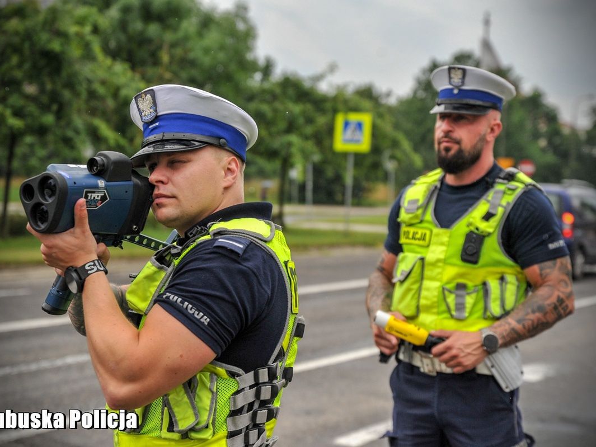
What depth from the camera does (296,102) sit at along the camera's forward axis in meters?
21.7

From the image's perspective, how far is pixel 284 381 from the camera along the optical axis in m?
2.06

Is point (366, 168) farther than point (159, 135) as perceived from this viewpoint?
Yes

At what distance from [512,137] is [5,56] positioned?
47555mm

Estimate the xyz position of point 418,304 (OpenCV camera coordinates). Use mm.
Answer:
(522, 352, 3265)

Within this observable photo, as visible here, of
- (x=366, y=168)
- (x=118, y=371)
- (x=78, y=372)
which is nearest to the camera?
(x=118, y=371)

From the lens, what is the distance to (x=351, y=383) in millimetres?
6829

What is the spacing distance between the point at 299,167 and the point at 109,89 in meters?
7.04

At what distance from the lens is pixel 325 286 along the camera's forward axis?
1285 centimetres

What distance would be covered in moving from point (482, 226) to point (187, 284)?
1666mm

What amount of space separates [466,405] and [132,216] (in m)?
1.72

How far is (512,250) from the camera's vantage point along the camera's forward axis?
3094 millimetres

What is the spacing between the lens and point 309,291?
12165 millimetres

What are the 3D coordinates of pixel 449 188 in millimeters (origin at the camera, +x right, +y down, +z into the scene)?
(677, -155, 3357)

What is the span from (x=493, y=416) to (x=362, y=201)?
4718cm

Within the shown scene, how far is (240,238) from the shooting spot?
74.5 inches

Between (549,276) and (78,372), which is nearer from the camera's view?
(549,276)

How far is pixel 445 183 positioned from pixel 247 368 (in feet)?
5.84

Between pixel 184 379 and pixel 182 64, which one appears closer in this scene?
pixel 184 379

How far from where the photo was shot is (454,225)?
3195mm

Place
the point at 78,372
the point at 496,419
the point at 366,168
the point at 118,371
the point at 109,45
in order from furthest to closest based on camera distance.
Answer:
the point at 366,168 > the point at 109,45 > the point at 78,372 > the point at 496,419 > the point at 118,371

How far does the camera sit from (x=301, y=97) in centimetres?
2220

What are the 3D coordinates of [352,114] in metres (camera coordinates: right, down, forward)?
(1.46, -2.90, 19.99)
